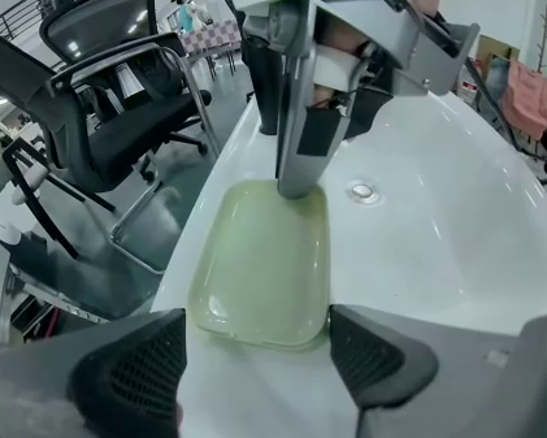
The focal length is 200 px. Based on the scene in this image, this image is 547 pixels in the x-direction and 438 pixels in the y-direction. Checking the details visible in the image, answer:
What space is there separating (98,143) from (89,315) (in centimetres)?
52.7

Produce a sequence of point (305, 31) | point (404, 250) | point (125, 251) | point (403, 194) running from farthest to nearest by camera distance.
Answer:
point (125, 251), point (403, 194), point (404, 250), point (305, 31)

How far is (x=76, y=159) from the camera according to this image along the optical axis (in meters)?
0.28

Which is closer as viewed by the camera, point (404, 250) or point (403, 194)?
point (404, 250)

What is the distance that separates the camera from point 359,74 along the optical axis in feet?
0.27

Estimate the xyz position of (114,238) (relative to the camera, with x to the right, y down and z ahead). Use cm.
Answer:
(-75.5, 10.3, 76.6)

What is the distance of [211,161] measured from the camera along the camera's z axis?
1.05m

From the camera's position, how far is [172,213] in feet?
2.73

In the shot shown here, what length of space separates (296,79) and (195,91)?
560mm

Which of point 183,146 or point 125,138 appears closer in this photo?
point 125,138

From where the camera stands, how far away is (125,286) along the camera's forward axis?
0.63m

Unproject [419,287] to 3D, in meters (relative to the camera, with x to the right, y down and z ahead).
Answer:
(0.167, 0.079, 0.194)

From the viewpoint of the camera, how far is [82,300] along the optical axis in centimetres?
58.5

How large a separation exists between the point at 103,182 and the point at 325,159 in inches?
18.47

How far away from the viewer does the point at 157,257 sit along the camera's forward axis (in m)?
0.68

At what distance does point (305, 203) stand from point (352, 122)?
0.08m

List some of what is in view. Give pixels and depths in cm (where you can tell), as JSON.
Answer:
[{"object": "dish", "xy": [267, 261]}, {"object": "black office chair", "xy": [92, 68], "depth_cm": 22.3}]

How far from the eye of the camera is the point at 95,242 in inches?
31.52
